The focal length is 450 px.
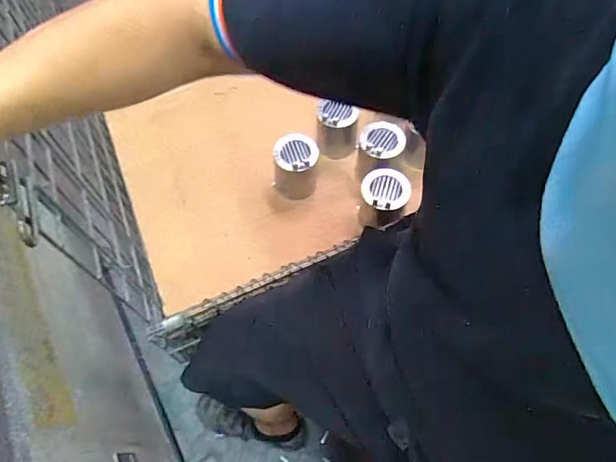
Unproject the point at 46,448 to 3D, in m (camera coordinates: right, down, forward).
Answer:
(-0.299, 0.248, 0.511)

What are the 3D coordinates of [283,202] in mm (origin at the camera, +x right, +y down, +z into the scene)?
(-52, -61, 945)

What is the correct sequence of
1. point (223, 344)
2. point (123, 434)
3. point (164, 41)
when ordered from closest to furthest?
point (164, 41) < point (223, 344) < point (123, 434)

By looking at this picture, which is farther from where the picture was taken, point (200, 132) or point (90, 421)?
point (200, 132)

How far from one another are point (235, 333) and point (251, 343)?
3.2cm

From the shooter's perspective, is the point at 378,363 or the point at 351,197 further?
the point at 351,197

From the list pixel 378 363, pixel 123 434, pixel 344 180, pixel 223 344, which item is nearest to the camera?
pixel 378 363

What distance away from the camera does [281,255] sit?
0.905m

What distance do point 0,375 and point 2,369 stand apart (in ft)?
0.038

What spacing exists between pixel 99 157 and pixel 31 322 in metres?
0.365

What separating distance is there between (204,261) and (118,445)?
1.119ft

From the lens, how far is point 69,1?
1207 millimetres

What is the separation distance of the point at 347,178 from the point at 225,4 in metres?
0.686

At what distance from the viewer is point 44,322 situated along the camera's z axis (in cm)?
67.7

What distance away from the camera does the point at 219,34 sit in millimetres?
320

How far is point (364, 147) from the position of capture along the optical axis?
0.872 meters

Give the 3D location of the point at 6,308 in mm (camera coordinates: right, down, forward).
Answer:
(-413, 106, 602)

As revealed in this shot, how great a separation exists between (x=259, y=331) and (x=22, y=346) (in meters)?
0.316

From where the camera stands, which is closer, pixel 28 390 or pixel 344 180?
pixel 28 390

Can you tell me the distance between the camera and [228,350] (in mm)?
659

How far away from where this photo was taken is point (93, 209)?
678mm

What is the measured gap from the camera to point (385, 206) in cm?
81.1

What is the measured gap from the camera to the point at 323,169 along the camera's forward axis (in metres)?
0.992
